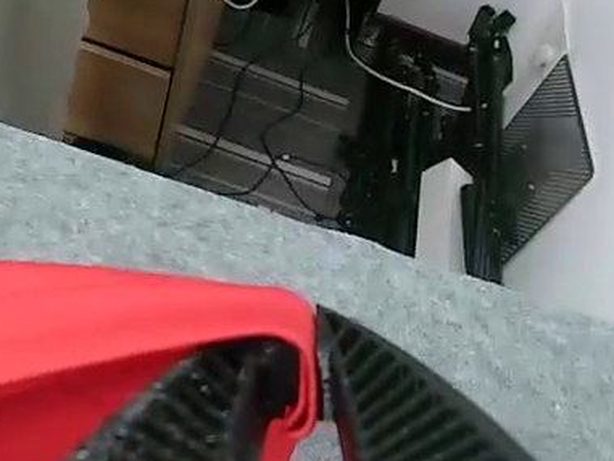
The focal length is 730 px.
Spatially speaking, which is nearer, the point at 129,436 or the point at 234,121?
the point at 129,436

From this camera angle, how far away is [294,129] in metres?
1.16

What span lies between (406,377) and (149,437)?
38 mm

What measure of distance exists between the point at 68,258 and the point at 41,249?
0.01 metres

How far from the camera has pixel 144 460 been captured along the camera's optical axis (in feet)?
0.31

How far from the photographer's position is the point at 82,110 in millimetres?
965

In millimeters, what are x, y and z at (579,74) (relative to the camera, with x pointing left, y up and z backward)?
(-324, 185, -856)

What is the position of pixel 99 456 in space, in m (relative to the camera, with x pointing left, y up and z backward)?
(0.026, -0.028, -0.093)

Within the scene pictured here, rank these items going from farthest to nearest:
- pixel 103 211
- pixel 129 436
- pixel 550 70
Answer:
pixel 550 70, pixel 103 211, pixel 129 436

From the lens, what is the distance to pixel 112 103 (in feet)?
3.12

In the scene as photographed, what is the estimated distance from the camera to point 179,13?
0.84 meters

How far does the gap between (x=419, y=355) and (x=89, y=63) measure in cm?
70.5

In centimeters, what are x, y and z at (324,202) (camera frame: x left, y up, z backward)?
(-2.7, 4.2, -109.7)

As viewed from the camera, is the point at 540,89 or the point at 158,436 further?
the point at 540,89

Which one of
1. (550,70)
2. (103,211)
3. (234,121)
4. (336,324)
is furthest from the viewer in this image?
(234,121)

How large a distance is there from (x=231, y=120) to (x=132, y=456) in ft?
3.50

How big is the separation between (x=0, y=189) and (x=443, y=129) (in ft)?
2.69

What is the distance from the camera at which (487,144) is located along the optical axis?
38.71 inches

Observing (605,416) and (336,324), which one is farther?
(605,416)

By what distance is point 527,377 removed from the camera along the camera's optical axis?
0.33 metres

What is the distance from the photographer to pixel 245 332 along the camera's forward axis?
4.93 inches

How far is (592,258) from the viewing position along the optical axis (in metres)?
0.73

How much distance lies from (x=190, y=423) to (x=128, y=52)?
85.0 centimetres
